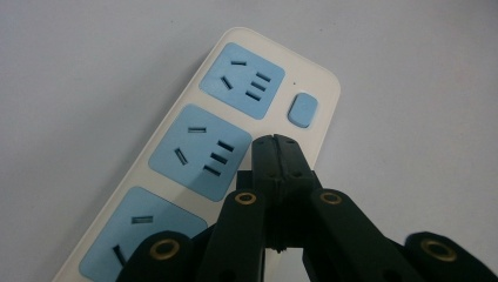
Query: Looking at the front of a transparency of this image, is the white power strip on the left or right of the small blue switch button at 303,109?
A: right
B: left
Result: B: left
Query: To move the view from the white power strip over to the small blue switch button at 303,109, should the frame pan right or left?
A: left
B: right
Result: B: right
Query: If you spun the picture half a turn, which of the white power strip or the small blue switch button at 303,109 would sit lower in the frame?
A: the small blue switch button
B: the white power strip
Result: A: the small blue switch button
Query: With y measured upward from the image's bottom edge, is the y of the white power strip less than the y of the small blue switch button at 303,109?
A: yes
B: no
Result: A: yes
